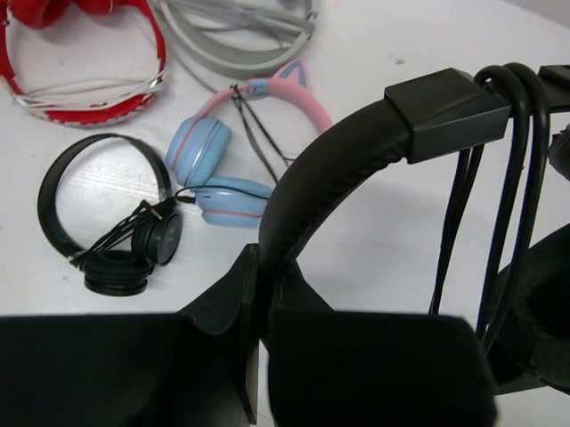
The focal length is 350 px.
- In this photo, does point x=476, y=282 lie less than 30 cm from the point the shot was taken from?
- no
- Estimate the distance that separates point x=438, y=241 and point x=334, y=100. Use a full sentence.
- A string stretched from point x=438, y=241 to point x=334, y=100 would measure 25.6 cm.
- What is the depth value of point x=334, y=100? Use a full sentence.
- From the viewpoint of this photo, point x=334, y=100 is 48.0 cm away.
